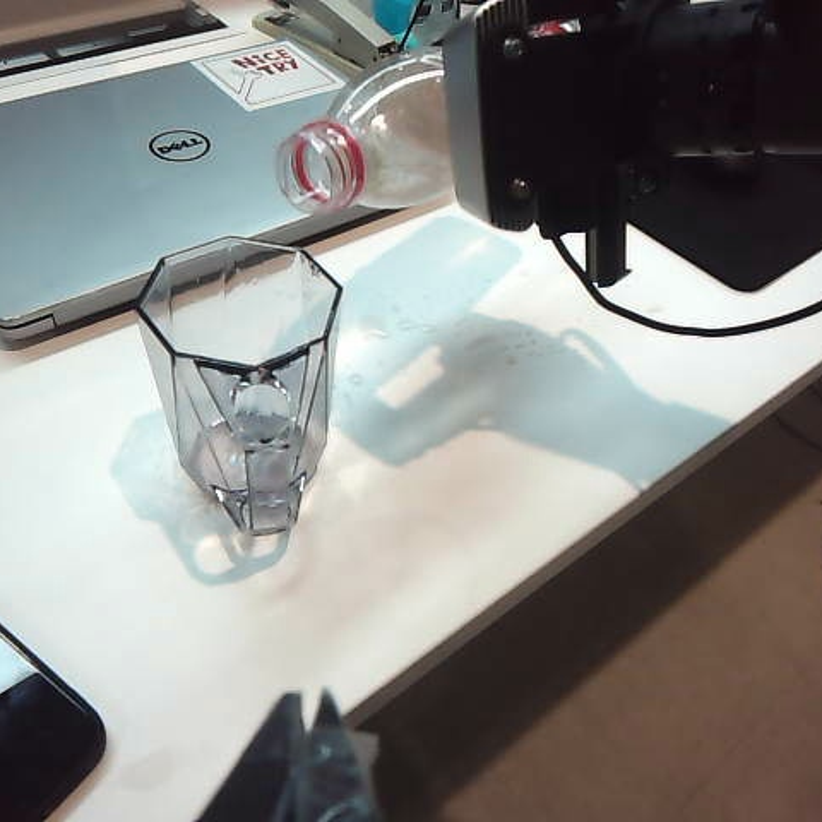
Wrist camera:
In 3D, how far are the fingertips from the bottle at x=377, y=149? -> 9.8 inches.
